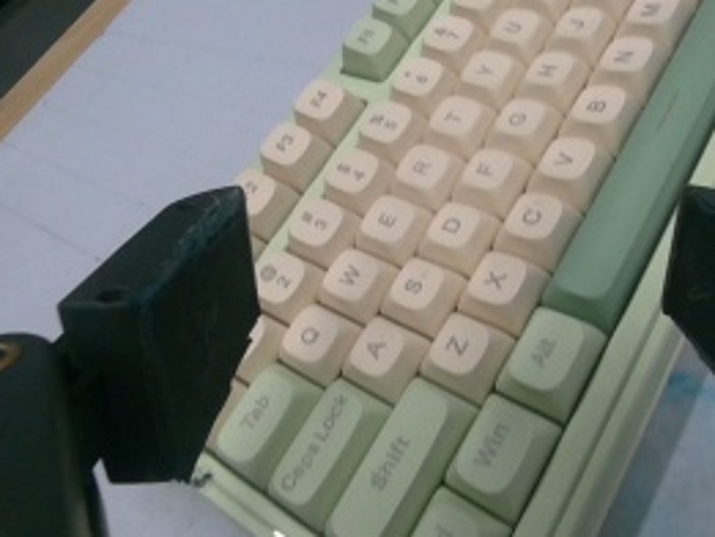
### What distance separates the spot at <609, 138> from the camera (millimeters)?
149 millimeters from the camera.

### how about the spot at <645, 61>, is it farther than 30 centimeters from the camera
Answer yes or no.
no

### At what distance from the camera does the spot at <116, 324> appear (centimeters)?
I'd estimate 7.5 centimeters.

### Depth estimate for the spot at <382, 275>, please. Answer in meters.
Depth: 0.158 meters.

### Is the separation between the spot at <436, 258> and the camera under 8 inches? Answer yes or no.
yes

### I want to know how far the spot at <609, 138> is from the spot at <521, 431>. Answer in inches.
roughly 3.2 inches

